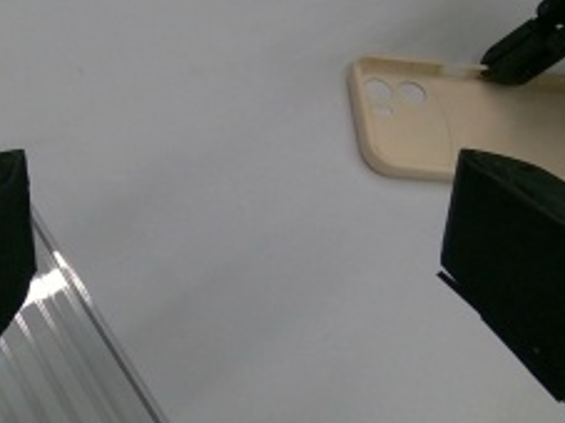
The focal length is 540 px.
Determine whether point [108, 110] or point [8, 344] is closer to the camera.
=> Point [8, 344] is closer.
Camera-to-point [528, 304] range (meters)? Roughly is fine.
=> Close to 0.09 metres.
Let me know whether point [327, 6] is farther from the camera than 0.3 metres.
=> yes
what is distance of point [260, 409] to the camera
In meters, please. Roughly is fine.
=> Looks like 0.22 metres.
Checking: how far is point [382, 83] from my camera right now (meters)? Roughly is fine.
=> It's about 0.33 metres away.
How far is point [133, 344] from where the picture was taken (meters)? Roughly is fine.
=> 0.22 metres.
